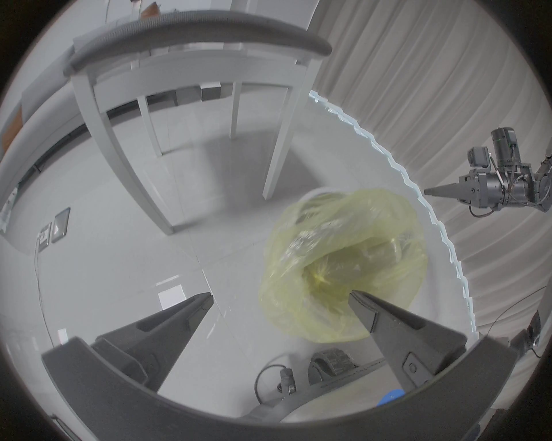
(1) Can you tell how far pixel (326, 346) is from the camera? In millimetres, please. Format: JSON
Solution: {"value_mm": 331}
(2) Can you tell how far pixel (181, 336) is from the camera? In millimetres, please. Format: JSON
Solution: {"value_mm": 56}
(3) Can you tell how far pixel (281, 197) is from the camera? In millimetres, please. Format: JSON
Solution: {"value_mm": 534}
